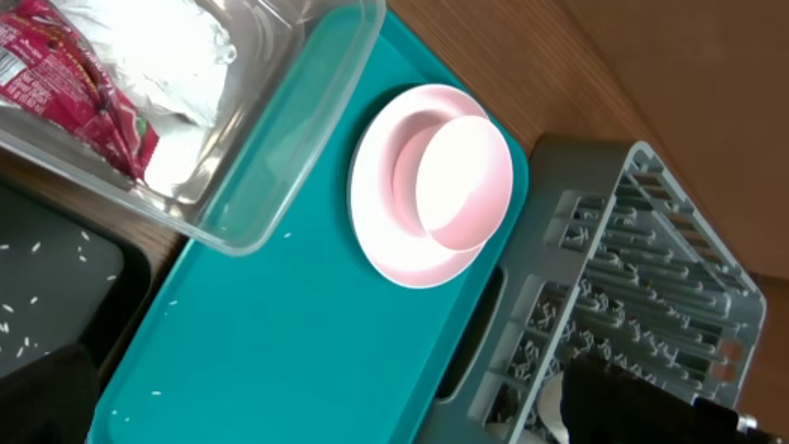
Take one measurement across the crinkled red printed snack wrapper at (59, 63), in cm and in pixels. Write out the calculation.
True span ≈ 5.1 cm
Edge pixels: (30, 112), (78, 32)
Span in the image = √((78 - 30)² + (112 - 32)²) = 93 px
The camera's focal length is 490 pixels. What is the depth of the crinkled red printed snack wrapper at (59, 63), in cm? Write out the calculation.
Distance = focal length · true span / span in the image = 490 · 5.1 / 93 = 26.9 cm
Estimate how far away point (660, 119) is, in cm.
65.4
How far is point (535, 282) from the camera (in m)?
0.487
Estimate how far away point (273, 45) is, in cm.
36.6
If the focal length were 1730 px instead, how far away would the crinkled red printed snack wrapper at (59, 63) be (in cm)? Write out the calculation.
Distance = focal length · true span / span in the image = 1730 · 5.1 / 93 = 94.9 cm
